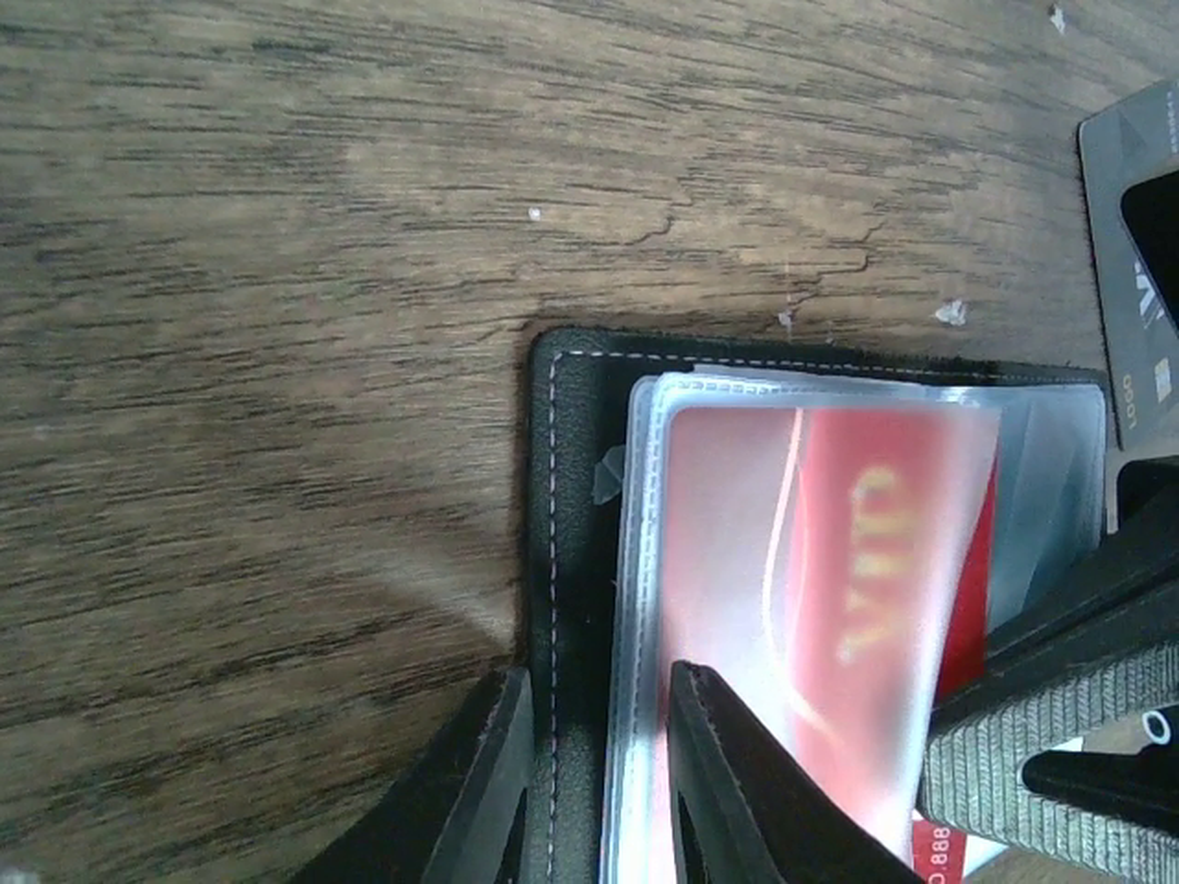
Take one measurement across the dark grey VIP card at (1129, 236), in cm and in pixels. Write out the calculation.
Physical span: about 8.8 cm
Edge pixels: (1129, 98), (1129, 448)
Span in pixels = 448 - 98 = 350 px
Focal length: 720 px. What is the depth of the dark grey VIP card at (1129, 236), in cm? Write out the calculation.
Distance from the camera = focal length * physical span / span in pixels = 720 * 8.8 / 350 = 18.1 cm
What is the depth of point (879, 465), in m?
0.10
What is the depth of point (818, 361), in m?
0.12
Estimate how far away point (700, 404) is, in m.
0.10
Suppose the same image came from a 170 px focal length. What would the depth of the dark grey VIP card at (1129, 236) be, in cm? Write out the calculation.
Distance from the camera = focal length * physical span / span in pixels = 170 * 8.8 / 350 = 4.3 cm
